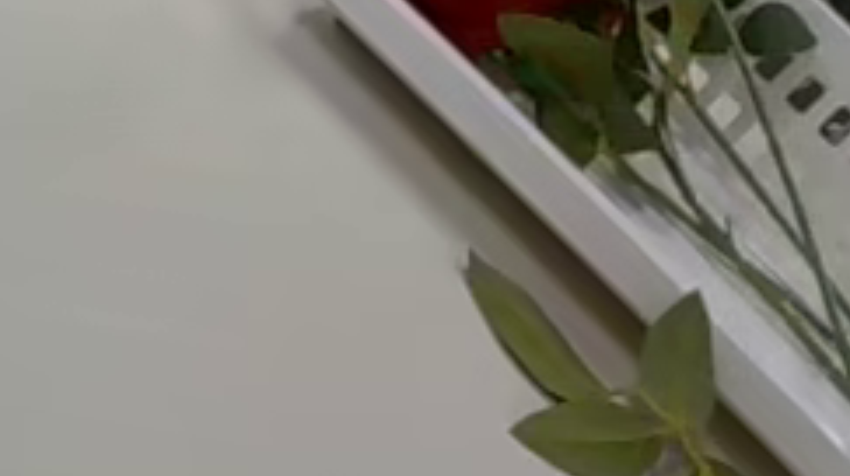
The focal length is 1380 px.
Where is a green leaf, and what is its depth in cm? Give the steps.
Pixel: (505, 309)
Opposite edges: (470, 266), (580, 398)
Size in pixels = √((580 − 470)² + (398 − 266)²) = 172 px
Real size ≈ 6.4 cm
Distance from the camera = focal length × real size / size in pixels = 1380 × 6.4 / 172 = 51.3 cm
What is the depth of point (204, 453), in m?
0.364
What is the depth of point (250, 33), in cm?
55.4
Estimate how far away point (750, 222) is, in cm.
75.6
